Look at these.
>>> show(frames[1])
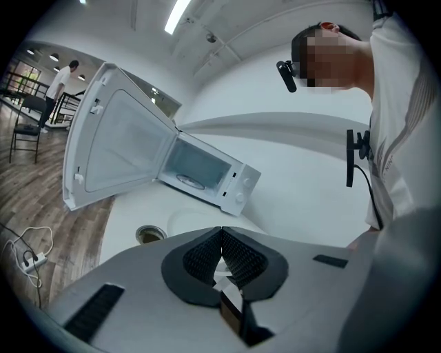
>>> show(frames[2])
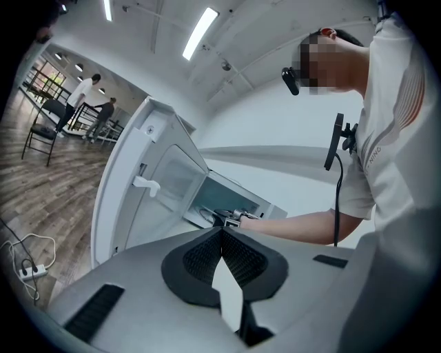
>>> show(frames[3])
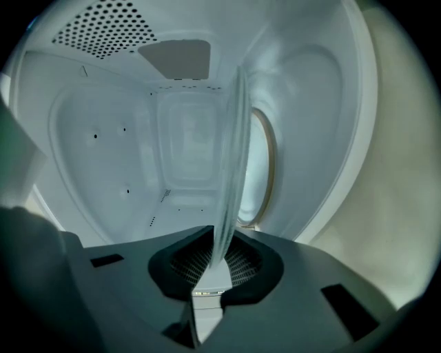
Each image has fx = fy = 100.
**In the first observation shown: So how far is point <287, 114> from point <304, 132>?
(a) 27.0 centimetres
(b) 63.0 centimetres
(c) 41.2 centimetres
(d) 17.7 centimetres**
d

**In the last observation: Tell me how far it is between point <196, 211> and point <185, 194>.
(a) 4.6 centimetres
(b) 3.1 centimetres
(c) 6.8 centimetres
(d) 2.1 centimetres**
c

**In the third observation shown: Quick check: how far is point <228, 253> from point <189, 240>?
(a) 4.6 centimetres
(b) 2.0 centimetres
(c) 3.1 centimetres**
a

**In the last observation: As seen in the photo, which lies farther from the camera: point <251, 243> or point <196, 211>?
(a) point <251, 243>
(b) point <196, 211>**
b

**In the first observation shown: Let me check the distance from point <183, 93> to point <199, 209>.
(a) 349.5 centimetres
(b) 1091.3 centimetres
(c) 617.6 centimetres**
a

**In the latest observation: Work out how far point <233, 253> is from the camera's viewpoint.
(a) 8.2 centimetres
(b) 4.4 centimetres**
a

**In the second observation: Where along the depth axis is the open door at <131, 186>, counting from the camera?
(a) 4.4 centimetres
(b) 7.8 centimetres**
b

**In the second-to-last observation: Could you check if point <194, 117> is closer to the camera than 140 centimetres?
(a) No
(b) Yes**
a

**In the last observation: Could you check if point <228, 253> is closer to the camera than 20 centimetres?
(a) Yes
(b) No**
a

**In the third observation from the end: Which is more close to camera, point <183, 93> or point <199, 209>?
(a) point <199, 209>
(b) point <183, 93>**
a

